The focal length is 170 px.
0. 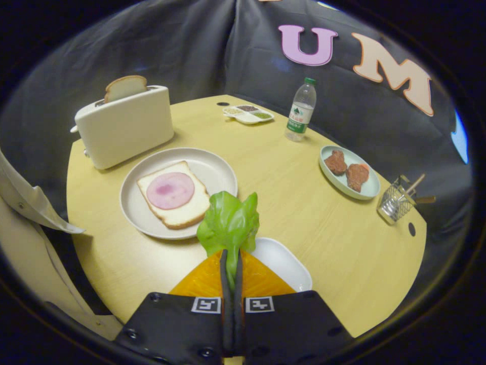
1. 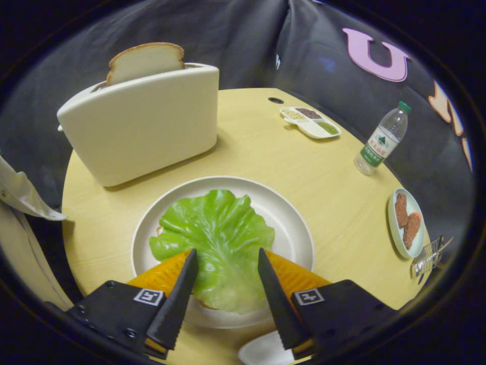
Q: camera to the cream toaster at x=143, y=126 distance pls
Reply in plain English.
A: I'd estimate 15.9 centimeters.
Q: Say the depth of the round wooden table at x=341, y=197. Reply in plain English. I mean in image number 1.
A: About 26.3 centimeters from the camera.
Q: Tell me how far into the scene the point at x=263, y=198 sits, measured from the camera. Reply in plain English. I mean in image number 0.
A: I'd estimate 30.7 centimeters.
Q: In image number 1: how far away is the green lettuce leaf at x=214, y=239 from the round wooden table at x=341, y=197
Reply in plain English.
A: Around 24.1 centimeters, point to point.
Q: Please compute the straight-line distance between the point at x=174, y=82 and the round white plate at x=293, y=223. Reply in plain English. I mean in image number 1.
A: Looks like 23.3 centimeters.
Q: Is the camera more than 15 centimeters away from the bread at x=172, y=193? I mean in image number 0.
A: Yes
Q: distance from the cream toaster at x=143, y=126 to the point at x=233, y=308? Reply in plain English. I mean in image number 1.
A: Looks like 22.8 centimeters.
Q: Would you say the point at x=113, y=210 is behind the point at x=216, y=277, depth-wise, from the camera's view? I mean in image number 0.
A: Yes
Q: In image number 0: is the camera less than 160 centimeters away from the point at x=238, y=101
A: Yes
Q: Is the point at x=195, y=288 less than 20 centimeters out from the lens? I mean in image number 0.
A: Yes
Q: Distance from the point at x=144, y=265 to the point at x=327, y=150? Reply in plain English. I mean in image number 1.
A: About 41.4 centimeters, straight-line.
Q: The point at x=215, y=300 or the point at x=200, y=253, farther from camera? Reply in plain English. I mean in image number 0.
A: The point at x=200, y=253 is further.
